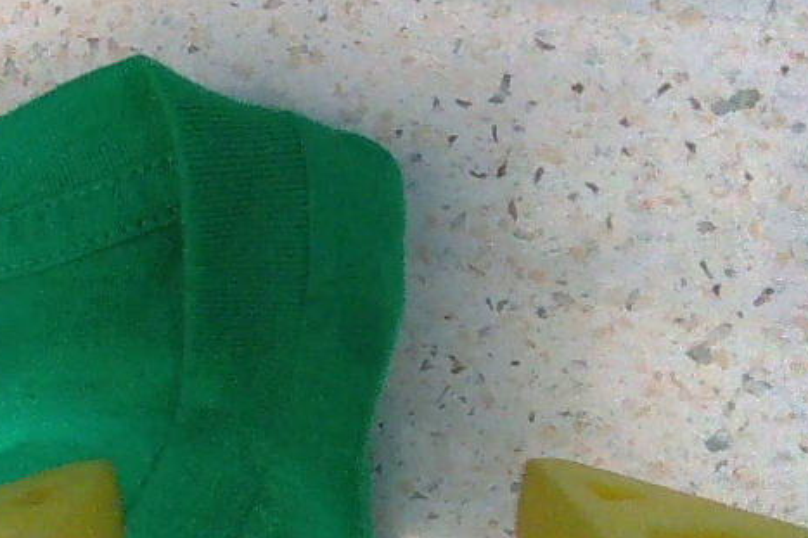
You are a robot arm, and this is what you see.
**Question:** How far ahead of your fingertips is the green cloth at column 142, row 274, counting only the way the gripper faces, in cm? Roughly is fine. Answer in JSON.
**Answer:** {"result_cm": 4}

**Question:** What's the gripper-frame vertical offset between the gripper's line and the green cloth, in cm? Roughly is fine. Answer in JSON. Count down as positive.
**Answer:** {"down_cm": -1}

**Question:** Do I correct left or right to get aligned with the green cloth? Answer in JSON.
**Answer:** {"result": "left"}

